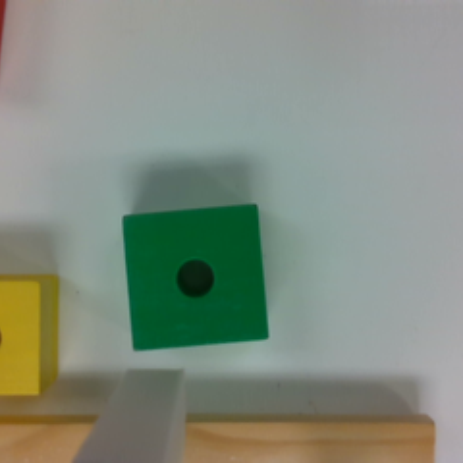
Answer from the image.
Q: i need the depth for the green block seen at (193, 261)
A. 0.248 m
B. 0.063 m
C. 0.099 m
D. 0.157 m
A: A
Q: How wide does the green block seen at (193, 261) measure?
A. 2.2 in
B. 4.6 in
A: A
